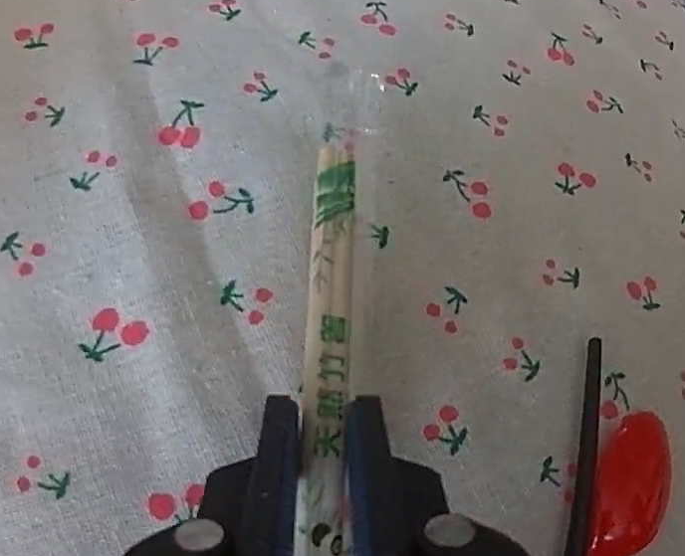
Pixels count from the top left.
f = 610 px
Input: In three-dimensional space, how far apart are pixel (x=297, y=547) and pixel (x=312, y=292), in millimetres?
Output: 59 millimeters.
Input: I'm checking: pixel (x=451, y=34) further than 100 millimeters from the camera?
Output: Yes.
Input: Depth ordering question: pixel (x=675, y=170) in front of pixel (x=297, y=547) relative to the camera?
Output: No.
Input: What's the extra depth of pixel (x=574, y=95) beyond pixel (x=679, y=509), in millimetres?
Output: 64 millimeters.
